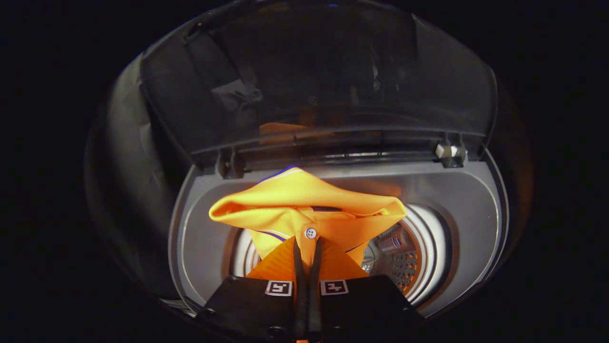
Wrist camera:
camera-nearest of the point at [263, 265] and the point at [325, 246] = The point at [263, 265].
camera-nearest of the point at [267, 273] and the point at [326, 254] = The point at [267, 273].
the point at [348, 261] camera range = 9 cm.
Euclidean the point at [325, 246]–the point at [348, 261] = 3 cm.
